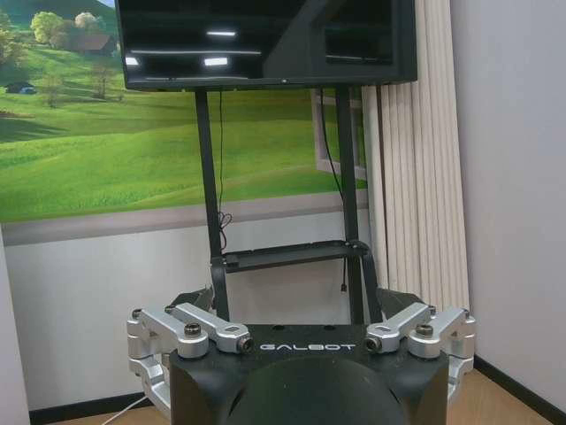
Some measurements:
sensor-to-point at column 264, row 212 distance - 1.39 meters.
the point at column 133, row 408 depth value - 1.35 meters.
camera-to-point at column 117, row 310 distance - 1.33 meters.
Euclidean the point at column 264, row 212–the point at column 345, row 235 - 0.36 meters.
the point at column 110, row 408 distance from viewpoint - 1.34 meters.
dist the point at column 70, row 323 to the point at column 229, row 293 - 0.61 meters.
